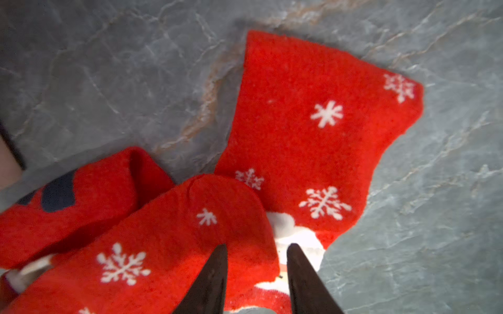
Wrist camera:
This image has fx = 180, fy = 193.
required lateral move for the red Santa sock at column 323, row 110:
Right.
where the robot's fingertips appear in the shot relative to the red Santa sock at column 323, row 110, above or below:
Below.
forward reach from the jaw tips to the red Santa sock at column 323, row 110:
0.011 m.
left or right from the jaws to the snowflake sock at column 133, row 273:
Left.
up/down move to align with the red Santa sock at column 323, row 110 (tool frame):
Up by 0.070 m.
